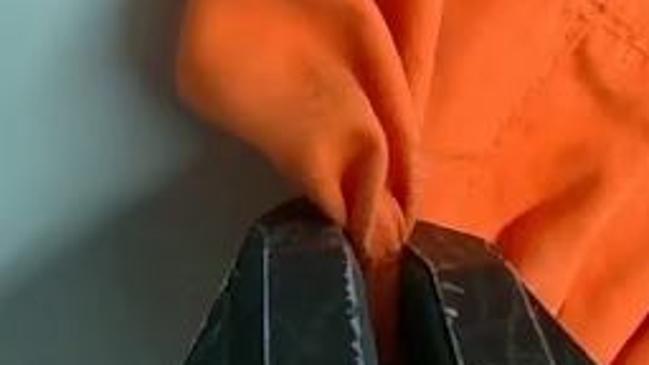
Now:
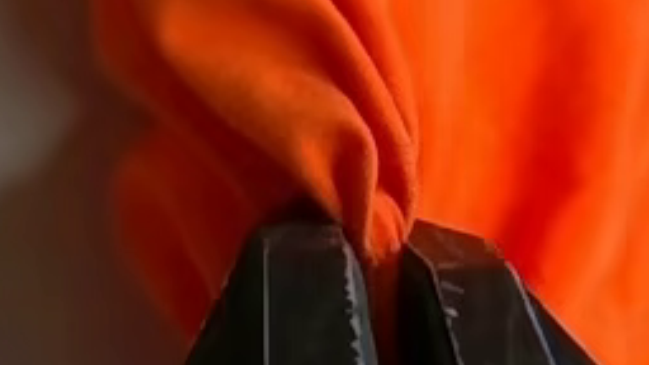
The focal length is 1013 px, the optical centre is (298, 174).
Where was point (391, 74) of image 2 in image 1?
moved
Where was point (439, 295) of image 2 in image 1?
on the gripper
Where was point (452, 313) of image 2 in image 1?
on the gripper
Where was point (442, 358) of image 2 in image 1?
on the gripper
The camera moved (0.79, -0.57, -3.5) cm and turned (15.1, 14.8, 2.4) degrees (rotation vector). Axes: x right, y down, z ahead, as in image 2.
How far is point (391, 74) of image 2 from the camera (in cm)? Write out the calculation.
In image 1: it moved, so can't triangulate
Depth ≈ 8.8 cm
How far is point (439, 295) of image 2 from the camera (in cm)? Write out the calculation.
In image 1: it moves with the camera, so can't triangulate
Depth ≈ 7.4 cm
